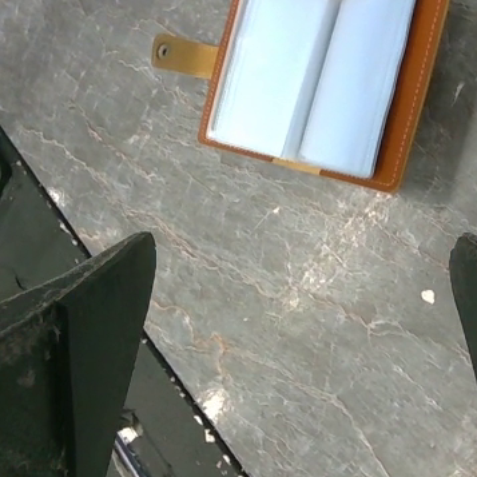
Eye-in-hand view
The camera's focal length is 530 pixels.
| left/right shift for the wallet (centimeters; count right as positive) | 0.9 |
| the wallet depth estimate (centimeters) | 28.7 |
